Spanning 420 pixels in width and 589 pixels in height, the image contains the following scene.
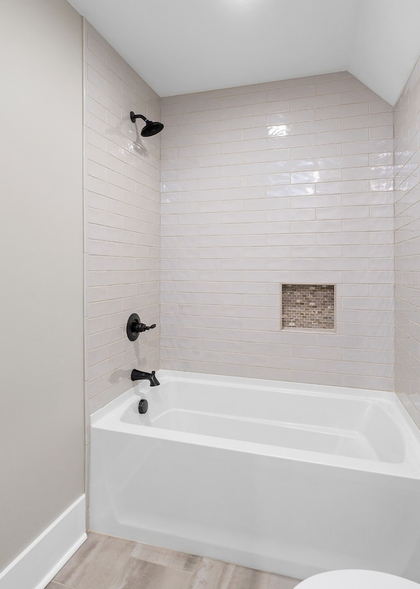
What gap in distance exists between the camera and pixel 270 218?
8.21 ft

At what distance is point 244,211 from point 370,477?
1.78 meters

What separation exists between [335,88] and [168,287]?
5.89 ft

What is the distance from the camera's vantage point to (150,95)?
258 cm

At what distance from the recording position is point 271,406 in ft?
8.11

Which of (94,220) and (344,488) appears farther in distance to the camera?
(94,220)

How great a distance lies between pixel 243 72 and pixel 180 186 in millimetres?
861

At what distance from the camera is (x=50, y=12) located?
5.31 feet

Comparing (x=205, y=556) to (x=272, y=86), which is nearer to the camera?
(x=205, y=556)

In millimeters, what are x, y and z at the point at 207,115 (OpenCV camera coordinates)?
(-22, -1321, 2625)

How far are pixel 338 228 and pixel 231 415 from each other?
1.49 m

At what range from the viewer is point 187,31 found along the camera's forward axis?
1.99m

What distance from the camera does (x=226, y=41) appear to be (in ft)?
6.79

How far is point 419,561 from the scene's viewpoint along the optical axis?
4.63ft

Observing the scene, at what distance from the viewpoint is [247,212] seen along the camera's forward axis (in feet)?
8.37

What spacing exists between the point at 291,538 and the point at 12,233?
70.4 inches

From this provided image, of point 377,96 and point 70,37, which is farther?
point 377,96

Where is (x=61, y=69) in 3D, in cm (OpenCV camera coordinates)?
(-71, -107, 169)

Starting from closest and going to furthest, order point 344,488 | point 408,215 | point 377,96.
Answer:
point 344,488
point 408,215
point 377,96

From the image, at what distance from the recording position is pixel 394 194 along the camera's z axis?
225 centimetres

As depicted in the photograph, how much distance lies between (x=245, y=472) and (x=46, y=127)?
5.99 feet

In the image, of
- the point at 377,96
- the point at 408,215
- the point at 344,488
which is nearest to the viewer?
the point at 344,488

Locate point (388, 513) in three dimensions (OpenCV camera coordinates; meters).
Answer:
(0.74, 0.91, 1.47)
